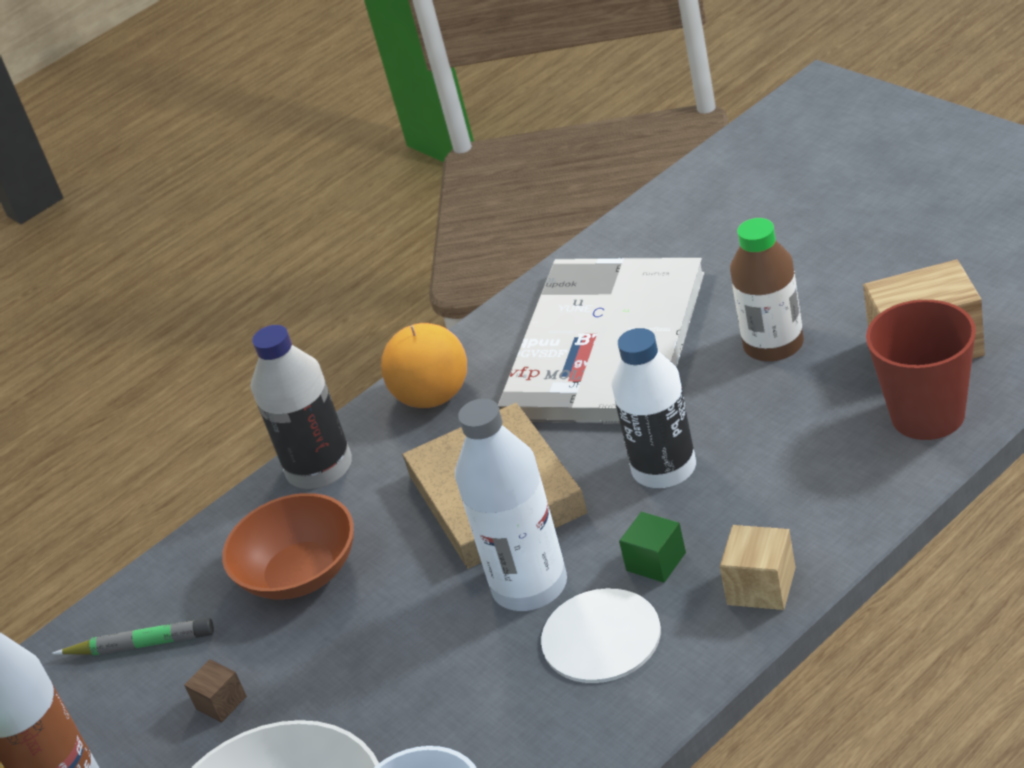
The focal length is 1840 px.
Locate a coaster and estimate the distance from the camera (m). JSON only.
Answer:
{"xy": [600, 635], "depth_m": 1.376}

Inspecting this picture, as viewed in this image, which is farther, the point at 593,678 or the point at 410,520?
the point at 410,520

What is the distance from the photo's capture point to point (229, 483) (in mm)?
3075

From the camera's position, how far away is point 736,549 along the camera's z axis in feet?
4.46

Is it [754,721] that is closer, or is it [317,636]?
[317,636]

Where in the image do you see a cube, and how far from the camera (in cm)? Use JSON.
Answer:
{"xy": [215, 690], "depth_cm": 138.2}

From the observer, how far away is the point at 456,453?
5.032 feet

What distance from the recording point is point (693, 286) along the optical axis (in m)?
1.66

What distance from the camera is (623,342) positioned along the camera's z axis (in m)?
1.43

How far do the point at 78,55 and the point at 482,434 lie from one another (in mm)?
3363

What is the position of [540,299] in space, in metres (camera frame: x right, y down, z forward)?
(0.026, -0.078, 1.688)

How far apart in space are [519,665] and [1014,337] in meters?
0.51

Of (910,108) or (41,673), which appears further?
(910,108)

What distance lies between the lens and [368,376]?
3217 mm

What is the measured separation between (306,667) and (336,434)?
22.9 centimetres

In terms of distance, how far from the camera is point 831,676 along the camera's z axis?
249.4 centimetres

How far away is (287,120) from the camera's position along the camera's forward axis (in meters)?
3.96

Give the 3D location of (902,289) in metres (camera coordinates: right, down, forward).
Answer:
(0.323, -0.078, 1.517)

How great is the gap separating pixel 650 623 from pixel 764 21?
268.9 cm
